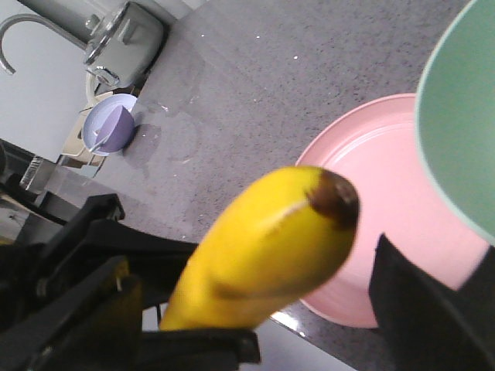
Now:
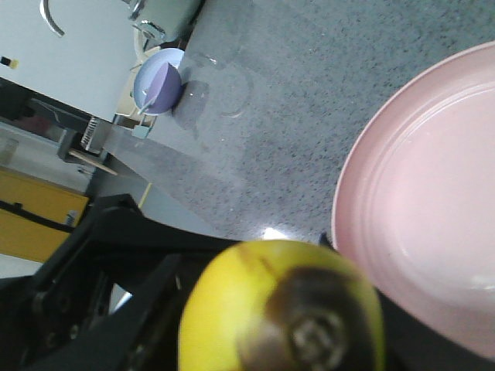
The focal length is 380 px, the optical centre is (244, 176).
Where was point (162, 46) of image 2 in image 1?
[114, 92]
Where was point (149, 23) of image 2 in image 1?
[104, 69]
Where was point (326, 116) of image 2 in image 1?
[268, 153]
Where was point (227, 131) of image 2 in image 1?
[179, 168]
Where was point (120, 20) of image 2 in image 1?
[73, 65]
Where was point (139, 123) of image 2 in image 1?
[87, 163]
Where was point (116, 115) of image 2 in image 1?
[61, 155]
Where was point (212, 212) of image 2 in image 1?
hidden
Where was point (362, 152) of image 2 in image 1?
hidden
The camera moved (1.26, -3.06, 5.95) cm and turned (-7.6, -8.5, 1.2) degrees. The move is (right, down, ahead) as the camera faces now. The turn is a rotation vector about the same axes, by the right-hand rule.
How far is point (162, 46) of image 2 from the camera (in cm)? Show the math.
In image 1: (114, 92)
Lens distortion: small
Without the rotation = (114, 92) rotated by (7.6, 8.5, -1.2) degrees = (169, 44)
Disparity in x = 169 - 162 = 7 px, too small to triangulate
Depth ≈ 125.3 cm
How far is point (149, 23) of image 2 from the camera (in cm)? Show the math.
In image 1: (104, 69)
Lens distortion: small
Without the rotation = (104, 69) rotated by (7.6, 8.5, -1.2) degrees = (158, 21)
Disparity in x = 158 - 149 = 9 px, too small to triangulate
Depth ≈ 104.4 cm
